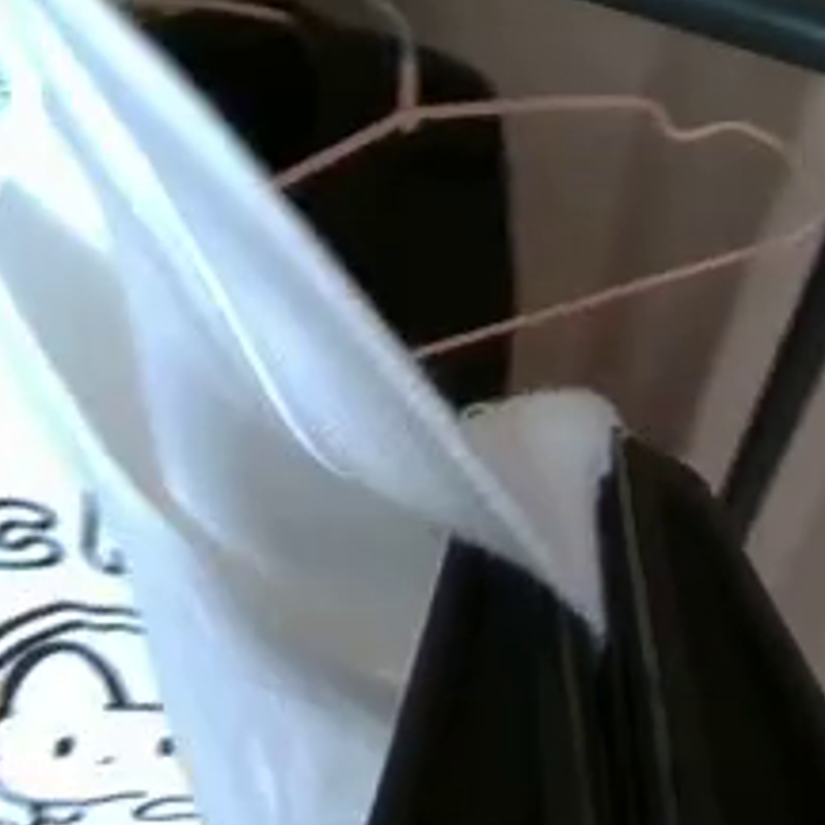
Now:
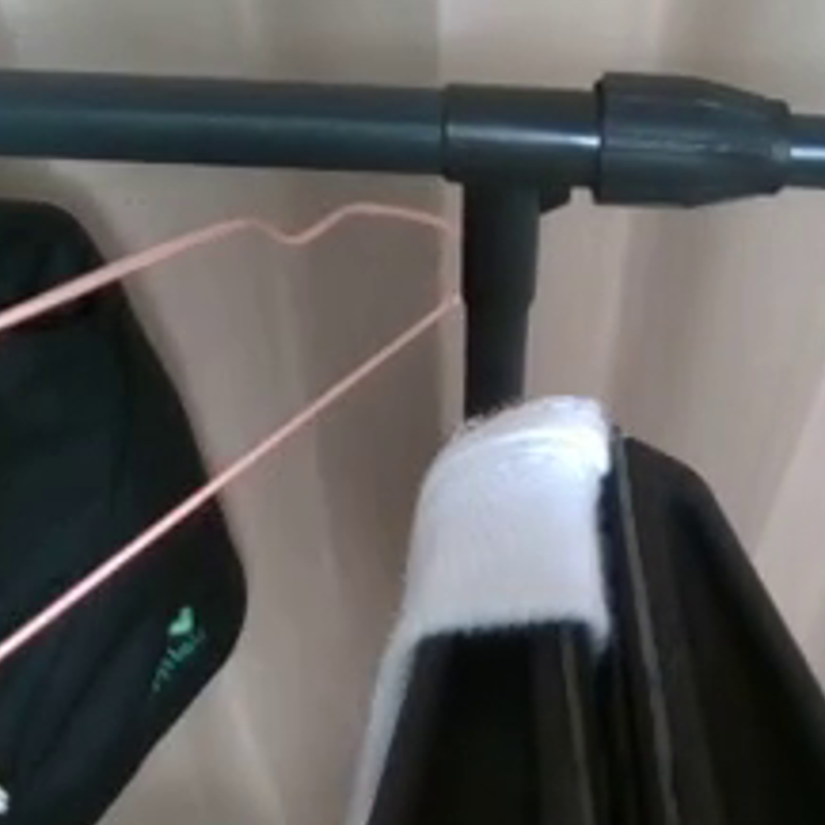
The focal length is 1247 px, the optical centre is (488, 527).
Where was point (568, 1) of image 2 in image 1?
out of view
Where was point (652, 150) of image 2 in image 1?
out of view
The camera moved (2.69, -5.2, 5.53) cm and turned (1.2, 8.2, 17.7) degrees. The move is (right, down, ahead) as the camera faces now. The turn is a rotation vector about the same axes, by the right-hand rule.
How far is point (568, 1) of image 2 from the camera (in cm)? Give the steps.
In image 1: out of view, so can't triangulate
Depth by eye ≈ 57.9 cm
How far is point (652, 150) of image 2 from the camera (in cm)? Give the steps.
In image 1: out of view, so can't triangulate
Depth by eye ≈ 32.4 cm
